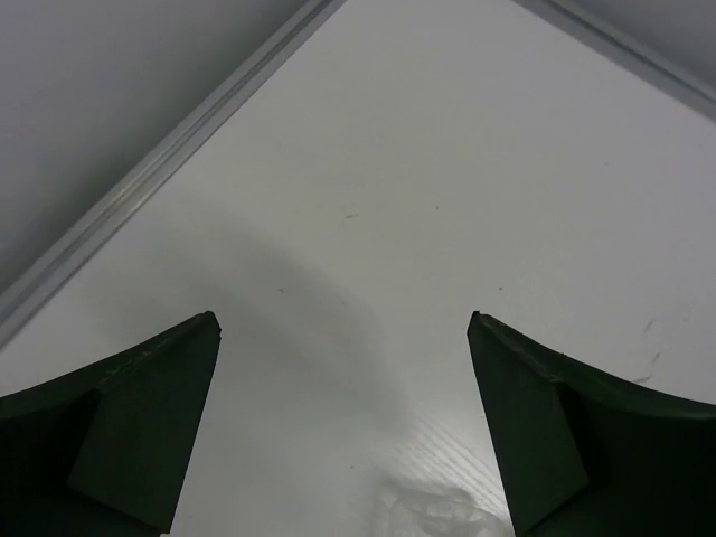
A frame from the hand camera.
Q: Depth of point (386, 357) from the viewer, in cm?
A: Around 29.6 cm.
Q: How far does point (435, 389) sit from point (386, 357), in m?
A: About 0.039 m apart.
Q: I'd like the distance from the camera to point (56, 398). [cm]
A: I'd estimate 7.8 cm.
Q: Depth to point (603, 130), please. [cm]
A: 34.7 cm, roughly.
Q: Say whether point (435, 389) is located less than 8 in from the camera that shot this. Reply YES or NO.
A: NO
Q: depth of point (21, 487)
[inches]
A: Its depth is about 2.6 in.
